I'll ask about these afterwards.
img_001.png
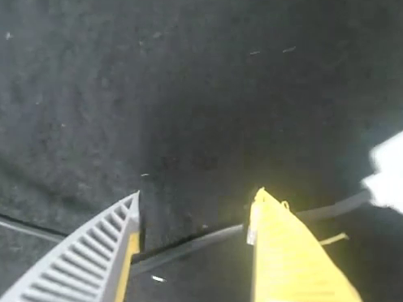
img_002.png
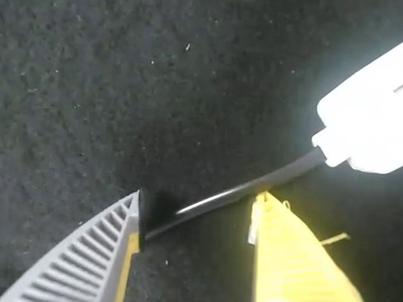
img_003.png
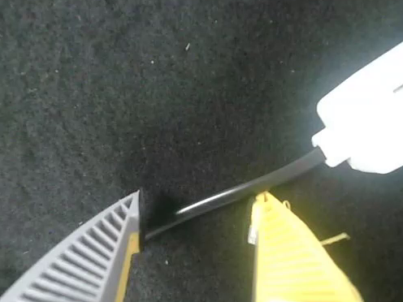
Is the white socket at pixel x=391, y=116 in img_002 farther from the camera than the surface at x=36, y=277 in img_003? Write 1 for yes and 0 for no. 1
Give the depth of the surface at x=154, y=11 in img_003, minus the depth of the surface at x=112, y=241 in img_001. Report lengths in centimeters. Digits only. 2.5
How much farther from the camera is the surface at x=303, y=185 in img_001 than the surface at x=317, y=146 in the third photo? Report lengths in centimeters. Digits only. 2.4
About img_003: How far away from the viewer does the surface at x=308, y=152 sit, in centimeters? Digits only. 12.5
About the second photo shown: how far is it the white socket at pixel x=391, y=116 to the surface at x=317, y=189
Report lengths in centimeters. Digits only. 3.2
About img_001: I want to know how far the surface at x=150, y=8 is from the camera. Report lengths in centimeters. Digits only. 12.8
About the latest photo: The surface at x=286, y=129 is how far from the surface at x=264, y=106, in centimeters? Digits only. 1.1
